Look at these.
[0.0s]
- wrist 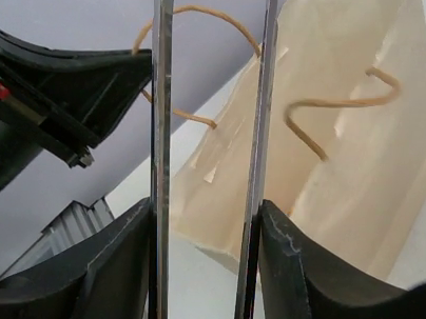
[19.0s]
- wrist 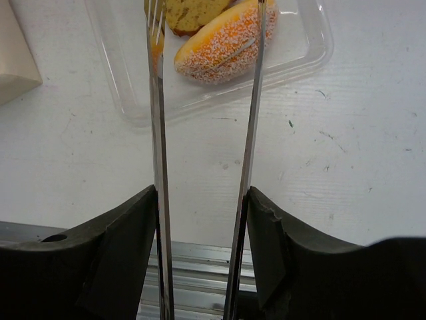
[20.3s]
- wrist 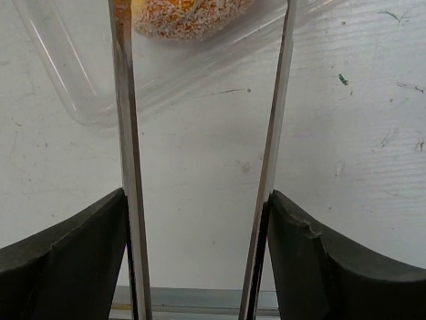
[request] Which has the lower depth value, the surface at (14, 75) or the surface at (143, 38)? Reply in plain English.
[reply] Of the surface at (14, 75) and the surface at (143, 38), the shallower in depth is the surface at (143, 38).
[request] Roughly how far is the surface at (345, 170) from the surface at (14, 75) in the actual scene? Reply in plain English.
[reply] distance from the surface at (345, 170) to the surface at (14, 75) is roughly 28.1 cm
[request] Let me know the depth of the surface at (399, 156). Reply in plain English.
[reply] The surface at (399, 156) has a depth from the camera of 22.9 cm.
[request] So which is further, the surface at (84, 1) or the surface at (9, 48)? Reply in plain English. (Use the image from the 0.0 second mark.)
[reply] Between the surface at (84, 1) and the surface at (9, 48), the greater distance from the camera belongs to the surface at (84, 1).
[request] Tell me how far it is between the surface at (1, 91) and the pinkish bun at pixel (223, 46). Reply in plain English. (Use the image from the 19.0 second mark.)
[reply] The distance of the surface at (1, 91) from the pinkish bun at pixel (223, 46) is about 29.0 cm.
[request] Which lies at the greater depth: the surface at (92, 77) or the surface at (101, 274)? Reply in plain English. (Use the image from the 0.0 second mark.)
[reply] For the surface at (92, 77) versus the surface at (101, 274), the deeper object is the surface at (92, 77).
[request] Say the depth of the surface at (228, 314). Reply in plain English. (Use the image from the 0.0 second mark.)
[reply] The range from the camera to the surface at (228, 314) is 58.2 cm.
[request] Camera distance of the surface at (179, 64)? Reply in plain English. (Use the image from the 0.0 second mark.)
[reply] The surface at (179, 64) appears at a camera distance of 78.8 cm.
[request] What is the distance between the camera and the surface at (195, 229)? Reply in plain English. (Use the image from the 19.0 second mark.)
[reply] The camera is separated from the surface at (195, 229) by 32.6 cm.
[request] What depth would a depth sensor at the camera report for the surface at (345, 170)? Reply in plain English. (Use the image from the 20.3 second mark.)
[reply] The camera's distance to the surface at (345, 170) comes out to 24.1 cm.
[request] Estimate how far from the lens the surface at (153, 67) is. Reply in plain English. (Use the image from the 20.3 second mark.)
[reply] Seen from the camera, the surface at (153, 67) lies at a depth of 26.6 cm.
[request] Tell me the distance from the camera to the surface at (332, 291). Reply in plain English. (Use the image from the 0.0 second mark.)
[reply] In camera coordinates, the surface at (332, 291) has a depth of 6.9 cm.
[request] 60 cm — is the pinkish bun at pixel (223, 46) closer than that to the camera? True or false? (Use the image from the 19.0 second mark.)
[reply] true
